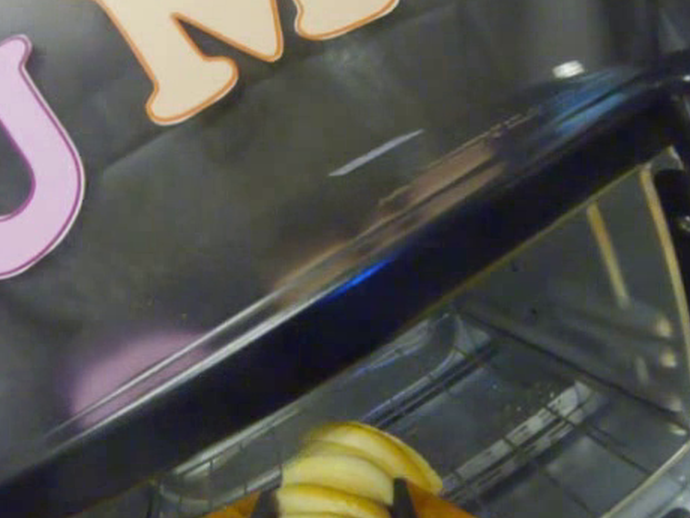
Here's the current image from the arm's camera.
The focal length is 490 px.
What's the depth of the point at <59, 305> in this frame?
20.7 inches

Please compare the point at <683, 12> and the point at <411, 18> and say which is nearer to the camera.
The point at <411, 18>

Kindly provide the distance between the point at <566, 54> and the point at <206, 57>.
19.9 inches

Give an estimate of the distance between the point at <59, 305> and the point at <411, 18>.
23.6 inches

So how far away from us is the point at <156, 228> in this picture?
21.0 inches

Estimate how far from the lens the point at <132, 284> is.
21.2 inches

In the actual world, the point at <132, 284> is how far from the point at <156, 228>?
3.2 inches

